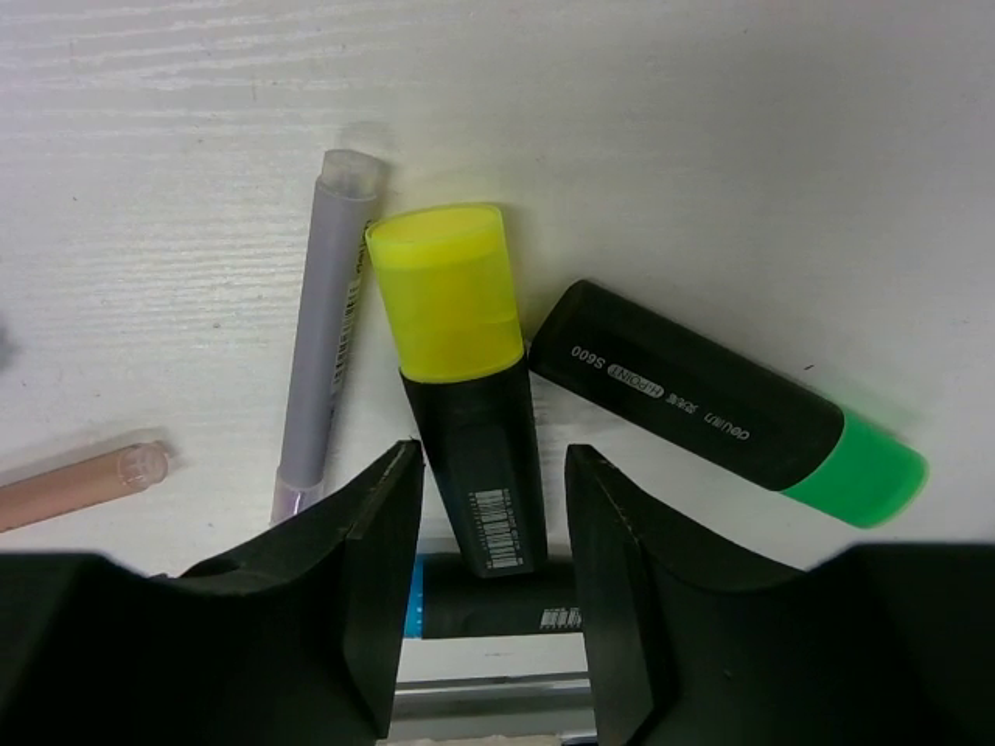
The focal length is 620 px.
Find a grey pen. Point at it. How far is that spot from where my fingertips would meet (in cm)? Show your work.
Where the fingertips would meet: pixel (492, 456), depth ≈ 14.9 cm
Grey pen: pixel (347, 187), depth ≈ 11.5 cm
Forward = object depth - fingertip depth = 11.5 - 14.9 = -3.4 cm
Right of the fingertips ≈ -2.7 cm
Down from the fingertips ≈ -5.5 cm
Distance = √(forward² + right² + down²) = √((-3.4)² + (-2.7)² + (-5.5)²) = 7.0 cm
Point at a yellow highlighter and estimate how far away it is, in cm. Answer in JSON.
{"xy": [440, 257], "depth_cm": 11.3}
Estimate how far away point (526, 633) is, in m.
0.184
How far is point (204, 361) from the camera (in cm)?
13.9
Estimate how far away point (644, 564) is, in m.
0.077
